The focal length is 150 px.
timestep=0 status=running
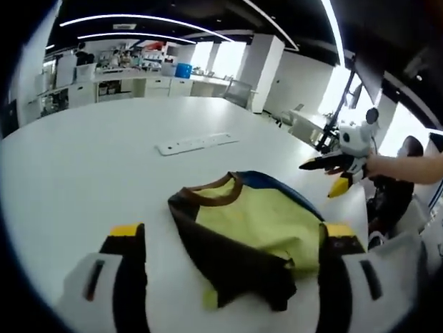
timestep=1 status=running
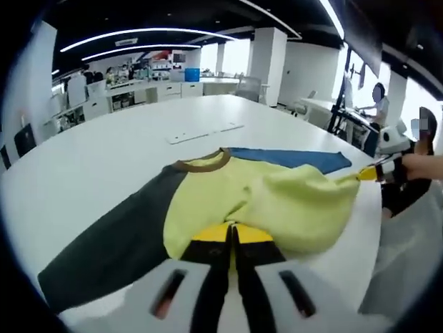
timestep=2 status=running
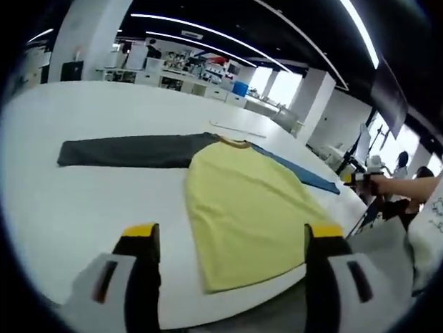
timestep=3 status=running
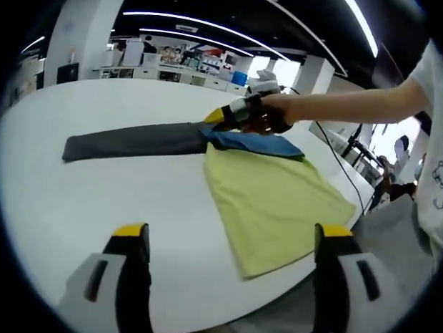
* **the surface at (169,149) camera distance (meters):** 0.28
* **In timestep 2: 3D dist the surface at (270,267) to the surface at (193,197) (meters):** 0.17
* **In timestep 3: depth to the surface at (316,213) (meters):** 0.25
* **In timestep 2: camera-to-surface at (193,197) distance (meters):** 0.25
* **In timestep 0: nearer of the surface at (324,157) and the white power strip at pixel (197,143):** surface at (324,157)
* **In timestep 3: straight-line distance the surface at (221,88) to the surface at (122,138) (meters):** 2.45
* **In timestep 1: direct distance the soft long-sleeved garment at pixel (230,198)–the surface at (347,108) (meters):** 0.89
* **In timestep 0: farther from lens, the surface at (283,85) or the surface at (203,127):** surface at (283,85)
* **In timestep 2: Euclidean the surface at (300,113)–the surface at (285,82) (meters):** 2.59
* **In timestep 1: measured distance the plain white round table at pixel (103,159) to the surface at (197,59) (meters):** 7.59
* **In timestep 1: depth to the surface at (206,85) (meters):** 2.57
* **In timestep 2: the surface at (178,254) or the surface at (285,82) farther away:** surface at (285,82)
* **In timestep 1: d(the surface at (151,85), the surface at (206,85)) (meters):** 1.08
